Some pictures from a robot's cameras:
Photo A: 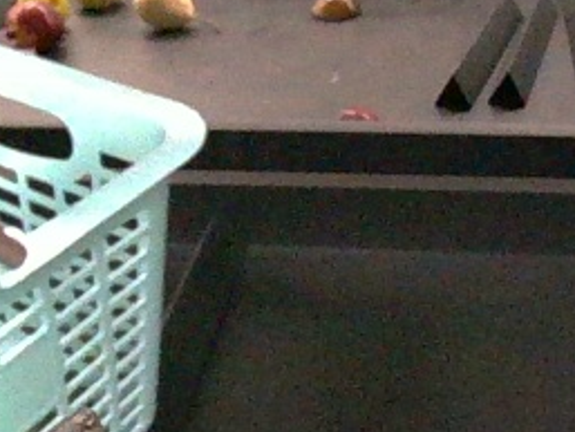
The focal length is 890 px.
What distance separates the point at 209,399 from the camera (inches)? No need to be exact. 27
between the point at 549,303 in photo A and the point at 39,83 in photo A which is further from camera point at 549,303 in photo A
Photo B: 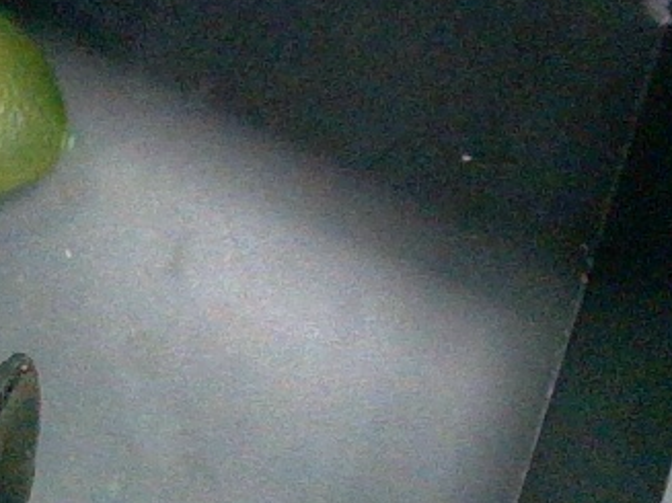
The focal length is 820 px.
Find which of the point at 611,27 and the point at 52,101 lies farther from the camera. point at 611,27
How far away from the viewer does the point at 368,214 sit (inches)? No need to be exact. 11
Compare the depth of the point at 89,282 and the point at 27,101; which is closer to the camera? point at 27,101
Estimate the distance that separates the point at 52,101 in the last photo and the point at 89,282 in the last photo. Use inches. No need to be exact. 2
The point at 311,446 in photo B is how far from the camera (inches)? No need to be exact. 11
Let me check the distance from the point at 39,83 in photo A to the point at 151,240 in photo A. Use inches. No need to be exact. 4
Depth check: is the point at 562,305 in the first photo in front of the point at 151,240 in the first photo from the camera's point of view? No.
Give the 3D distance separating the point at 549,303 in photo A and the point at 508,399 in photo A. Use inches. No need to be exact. 5
